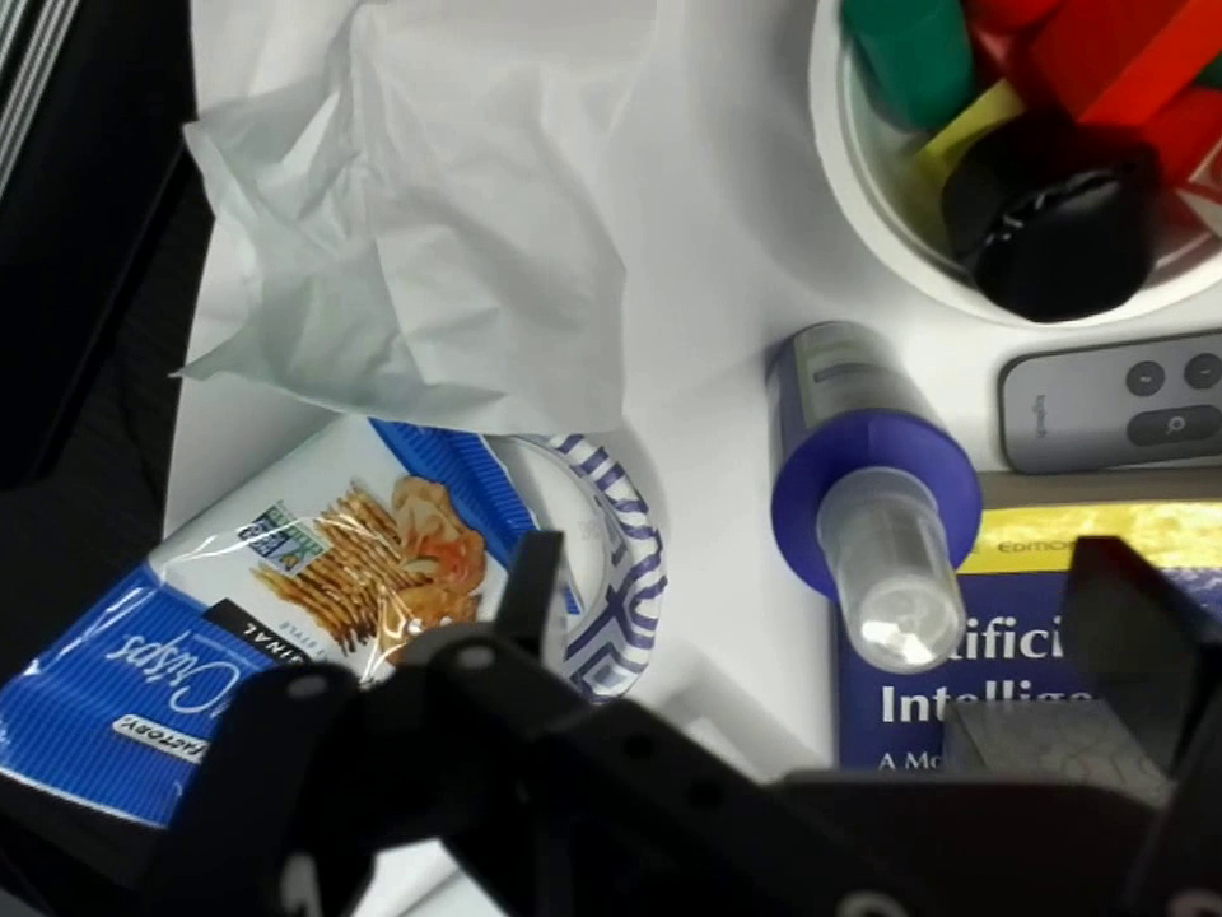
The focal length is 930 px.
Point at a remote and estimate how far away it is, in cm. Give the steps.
Position in the image: (1209, 390)
Endpoints: (1203, 333), (1218, 457)
Span in the image = √((1218 − 1203)² + (457 − 333)²) = 125 px
Physical span ≈ 4.6 cm
Distance from the camera = focal length × physical span ÷ span in the image = 930 × 4.6 ÷ 125 = 34.2 cm
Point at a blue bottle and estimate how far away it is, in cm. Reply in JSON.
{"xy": [859, 433], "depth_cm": 22.4}
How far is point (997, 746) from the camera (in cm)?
31.3
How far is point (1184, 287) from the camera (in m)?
0.28
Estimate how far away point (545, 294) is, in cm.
31.8
